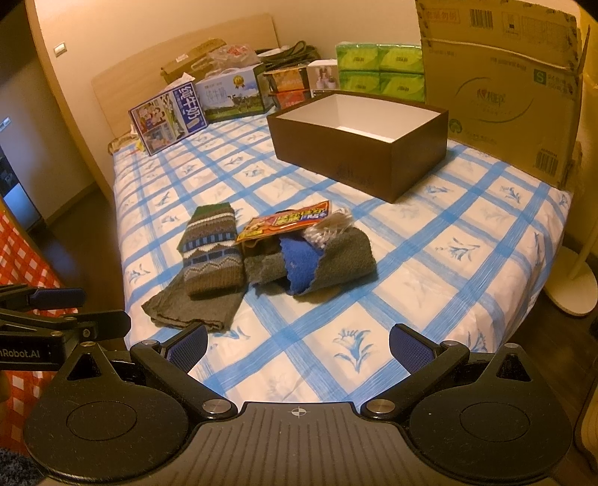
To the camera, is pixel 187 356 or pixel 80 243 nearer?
pixel 187 356

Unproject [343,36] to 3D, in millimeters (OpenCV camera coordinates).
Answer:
(250, -1230, 1189)

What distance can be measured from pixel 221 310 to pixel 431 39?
0.732m

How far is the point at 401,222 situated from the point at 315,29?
1.595 metres

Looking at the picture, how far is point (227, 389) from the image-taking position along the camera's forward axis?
29.6 centimetres

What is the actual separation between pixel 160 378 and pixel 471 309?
0.346 m

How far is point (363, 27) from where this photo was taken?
3.455ft

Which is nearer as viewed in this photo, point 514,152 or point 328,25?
point 514,152

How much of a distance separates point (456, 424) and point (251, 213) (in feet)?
1.686

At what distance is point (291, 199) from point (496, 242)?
1.240 feet

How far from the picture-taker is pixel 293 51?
1.419 m

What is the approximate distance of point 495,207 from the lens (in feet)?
1.356

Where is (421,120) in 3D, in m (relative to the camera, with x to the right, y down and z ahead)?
(0.283, -0.313, 0.543)

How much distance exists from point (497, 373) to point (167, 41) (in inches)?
79.58

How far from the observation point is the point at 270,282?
401 mm

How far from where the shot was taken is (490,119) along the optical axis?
0.472m

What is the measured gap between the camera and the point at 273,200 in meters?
0.545

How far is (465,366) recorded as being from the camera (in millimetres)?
74

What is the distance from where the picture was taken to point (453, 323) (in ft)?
0.964

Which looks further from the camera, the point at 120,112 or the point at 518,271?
the point at 120,112

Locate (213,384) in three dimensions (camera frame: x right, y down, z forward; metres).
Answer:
(-0.102, 0.154, 0.303)

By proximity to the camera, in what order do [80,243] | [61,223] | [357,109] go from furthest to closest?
[61,223]
[80,243]
[357,109]

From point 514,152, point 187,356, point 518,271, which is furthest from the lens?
point 514,152
